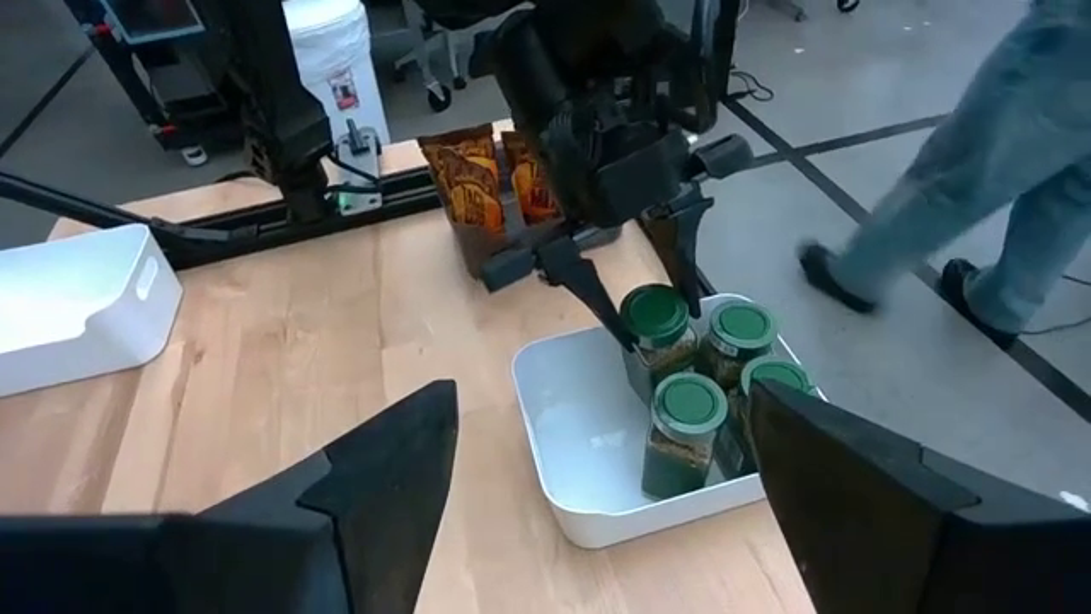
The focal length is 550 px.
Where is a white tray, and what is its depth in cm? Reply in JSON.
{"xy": [89, 283], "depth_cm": 59.1}
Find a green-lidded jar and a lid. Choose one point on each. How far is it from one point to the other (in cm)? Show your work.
Green-lidded jar: at (691, 399), depth ≈ 33.5 cm
Lid: at (653, 306), depth ≈ 36.4 cm
Offset in the image plane ≈ 6.0 cm
Depth offset = 36.4 - 33.5 = 2.9 cm
Distance = √(offset in the image plane² + depth offset²) = √(6.0² + 2.9²) = 6.7 cm
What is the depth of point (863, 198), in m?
1.965
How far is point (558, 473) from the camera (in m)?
0.427
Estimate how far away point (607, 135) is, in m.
0.306
